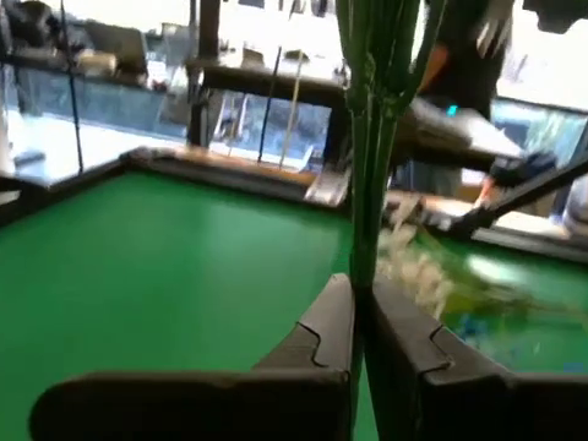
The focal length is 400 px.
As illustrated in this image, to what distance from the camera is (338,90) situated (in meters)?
0.90

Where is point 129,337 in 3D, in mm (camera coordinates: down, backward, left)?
(94, -327, 132)

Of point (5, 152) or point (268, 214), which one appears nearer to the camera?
point (268, 214)

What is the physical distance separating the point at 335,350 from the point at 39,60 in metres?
2.64

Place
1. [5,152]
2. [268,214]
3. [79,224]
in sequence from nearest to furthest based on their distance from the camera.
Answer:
[79,224]
[268,214]
[5,152]

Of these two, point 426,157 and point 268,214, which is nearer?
point 268,214

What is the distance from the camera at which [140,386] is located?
1.46 inches

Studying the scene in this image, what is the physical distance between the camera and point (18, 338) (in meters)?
0.31

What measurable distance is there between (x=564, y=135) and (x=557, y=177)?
3027 mm

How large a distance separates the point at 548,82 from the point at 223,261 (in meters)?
3.23

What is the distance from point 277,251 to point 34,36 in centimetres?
238.9

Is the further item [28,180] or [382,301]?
[28,180]

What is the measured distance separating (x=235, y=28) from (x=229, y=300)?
82.7 cm

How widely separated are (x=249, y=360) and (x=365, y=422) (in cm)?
10.1

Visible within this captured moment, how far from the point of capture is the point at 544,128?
2.93m

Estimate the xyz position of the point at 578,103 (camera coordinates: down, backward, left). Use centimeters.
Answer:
(-87.5, -279.5, -212.5)

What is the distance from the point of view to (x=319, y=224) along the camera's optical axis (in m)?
0.58

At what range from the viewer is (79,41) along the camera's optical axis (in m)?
2.30

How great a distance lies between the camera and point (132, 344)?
0.32 meters

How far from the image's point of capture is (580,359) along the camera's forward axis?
1.199ft

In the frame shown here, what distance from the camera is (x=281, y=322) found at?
14.41 inches

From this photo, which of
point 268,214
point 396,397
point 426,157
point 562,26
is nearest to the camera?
point 396,397

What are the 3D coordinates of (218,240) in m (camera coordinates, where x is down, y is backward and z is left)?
(0.025, -0.493, 0.091)
